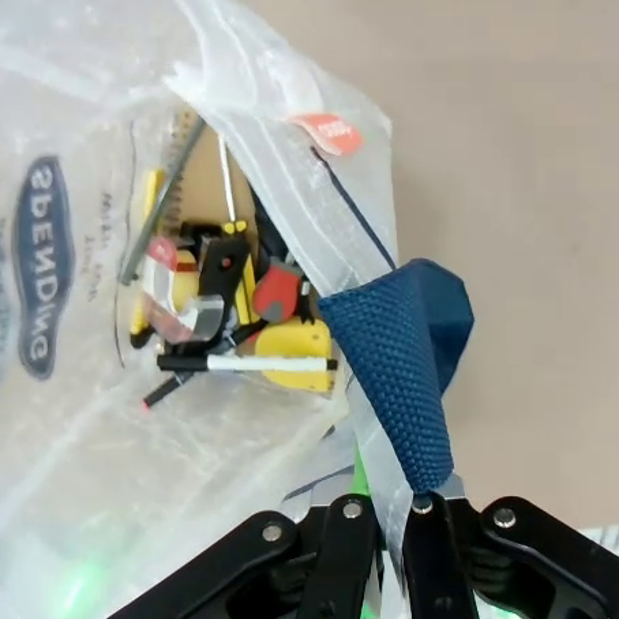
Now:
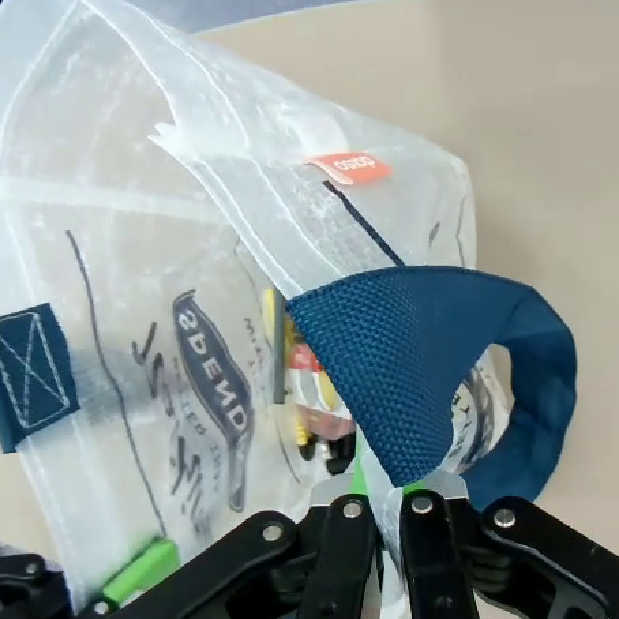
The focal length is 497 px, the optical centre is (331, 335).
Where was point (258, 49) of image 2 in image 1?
out of view
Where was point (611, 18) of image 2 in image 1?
out of view
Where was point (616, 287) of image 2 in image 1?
[490, 172]
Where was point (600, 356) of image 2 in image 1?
[473, 239]
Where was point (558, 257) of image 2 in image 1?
[431, 141]
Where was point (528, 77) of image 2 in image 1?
out of view
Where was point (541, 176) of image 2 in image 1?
[418, 66]
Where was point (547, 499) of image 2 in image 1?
hidden
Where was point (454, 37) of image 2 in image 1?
out of view
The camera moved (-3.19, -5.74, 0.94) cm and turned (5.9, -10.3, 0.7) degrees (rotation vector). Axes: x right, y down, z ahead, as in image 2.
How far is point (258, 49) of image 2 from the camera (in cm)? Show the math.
In image 1: out of view, so can't triangulate
Estimated depth: about 41.0 cm
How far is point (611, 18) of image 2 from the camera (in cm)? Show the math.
In image 1: out of view, so can't triangulate
Estimated depth: about 31.5 cm
